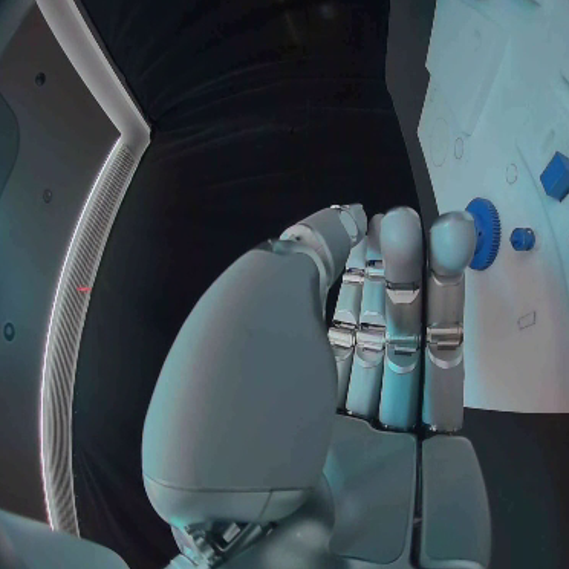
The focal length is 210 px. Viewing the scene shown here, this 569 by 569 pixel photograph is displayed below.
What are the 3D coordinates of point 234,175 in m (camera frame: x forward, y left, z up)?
(0.865, 0.225, 0.386)

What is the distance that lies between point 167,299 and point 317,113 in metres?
0.932

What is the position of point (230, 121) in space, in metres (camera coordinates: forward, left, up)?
(0.965, 0.301, 0.689)

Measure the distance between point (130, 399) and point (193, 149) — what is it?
1.061 meters

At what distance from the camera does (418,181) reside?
0.975 ft

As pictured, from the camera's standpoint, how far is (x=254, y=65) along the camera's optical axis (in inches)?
36.73

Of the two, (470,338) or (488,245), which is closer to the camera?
(488,245)

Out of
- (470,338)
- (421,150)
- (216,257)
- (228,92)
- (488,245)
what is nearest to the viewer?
(488,245)

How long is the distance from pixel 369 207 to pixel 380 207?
38mm

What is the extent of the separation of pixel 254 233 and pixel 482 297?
71.1 centimetres

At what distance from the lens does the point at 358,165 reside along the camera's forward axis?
722 mm

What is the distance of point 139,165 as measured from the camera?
3.750ft

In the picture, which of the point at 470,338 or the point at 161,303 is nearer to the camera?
the point at 470,338

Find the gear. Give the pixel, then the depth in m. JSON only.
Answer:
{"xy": [482, 219], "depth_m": 0.135}

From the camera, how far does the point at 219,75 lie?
995mm

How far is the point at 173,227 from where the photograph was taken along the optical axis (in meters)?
0.901

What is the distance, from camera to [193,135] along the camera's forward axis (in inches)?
40.50

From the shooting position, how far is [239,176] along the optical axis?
0.855 metres
